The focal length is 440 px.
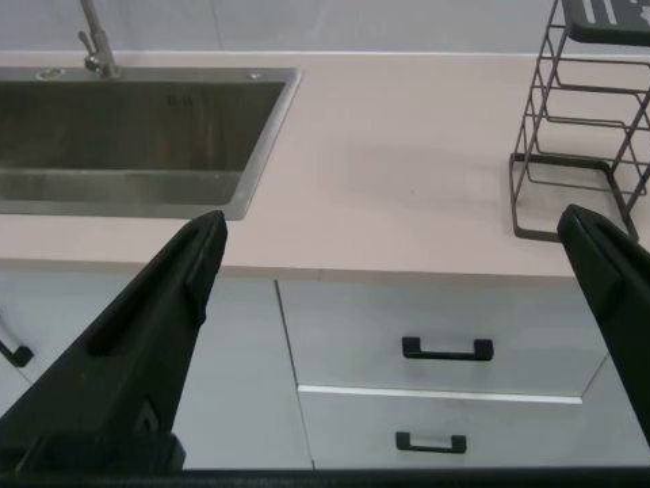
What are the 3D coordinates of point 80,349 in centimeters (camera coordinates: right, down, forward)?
(-4.4, 1.9, 8.3)

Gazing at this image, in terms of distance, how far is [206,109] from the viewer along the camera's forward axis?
77.4 centimetres

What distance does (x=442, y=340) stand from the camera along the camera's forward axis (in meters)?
0.477

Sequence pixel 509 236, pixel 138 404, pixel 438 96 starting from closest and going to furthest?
pixel 138 404
pixel 509 236
pixel 438 96

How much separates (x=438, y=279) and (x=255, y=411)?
377 mm

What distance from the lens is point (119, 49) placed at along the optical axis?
88.3 centimetres

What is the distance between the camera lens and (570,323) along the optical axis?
17.17 inches

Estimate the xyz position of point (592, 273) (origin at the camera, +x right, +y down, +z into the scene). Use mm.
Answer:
(68, 7, 106)

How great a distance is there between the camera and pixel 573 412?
552 mm

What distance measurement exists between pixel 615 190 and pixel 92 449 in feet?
1.764

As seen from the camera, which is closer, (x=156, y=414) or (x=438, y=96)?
(x=156, y=414)

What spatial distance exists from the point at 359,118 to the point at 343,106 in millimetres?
48

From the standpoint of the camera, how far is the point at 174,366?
0.095 metres

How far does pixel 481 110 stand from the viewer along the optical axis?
0.631 metres

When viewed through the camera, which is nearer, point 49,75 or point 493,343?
point 493,343

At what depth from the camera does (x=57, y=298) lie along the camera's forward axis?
0.501m

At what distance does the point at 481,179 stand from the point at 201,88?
1.638 feet
